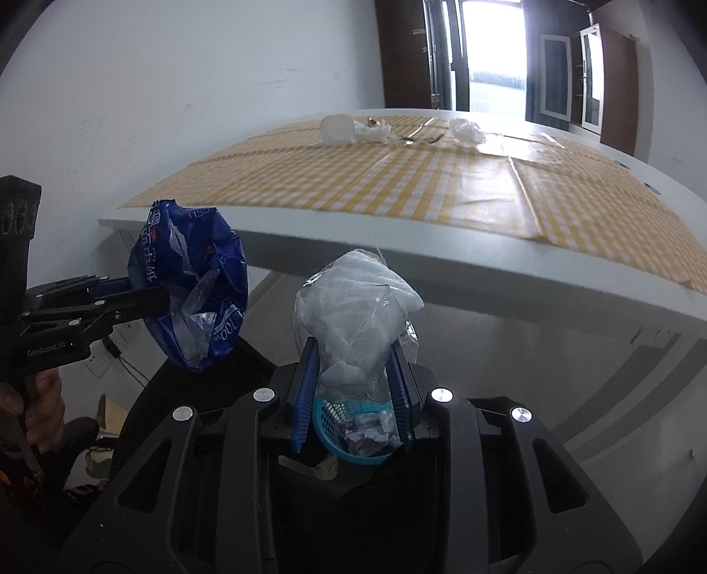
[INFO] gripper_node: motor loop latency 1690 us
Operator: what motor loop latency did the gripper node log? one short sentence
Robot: The gripper node logged a motor loop latency of 1690 us.
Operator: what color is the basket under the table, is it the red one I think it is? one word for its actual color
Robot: Blue
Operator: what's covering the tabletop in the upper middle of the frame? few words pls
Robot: a yellow and white checked tablecloth
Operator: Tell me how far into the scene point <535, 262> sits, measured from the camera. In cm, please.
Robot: 15.8cm
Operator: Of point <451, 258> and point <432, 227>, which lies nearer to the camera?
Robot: point <451, 258>
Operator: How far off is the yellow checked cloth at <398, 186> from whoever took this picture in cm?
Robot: 27.5cm
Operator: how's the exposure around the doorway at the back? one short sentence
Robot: The doorway is blown out by bright daylight.
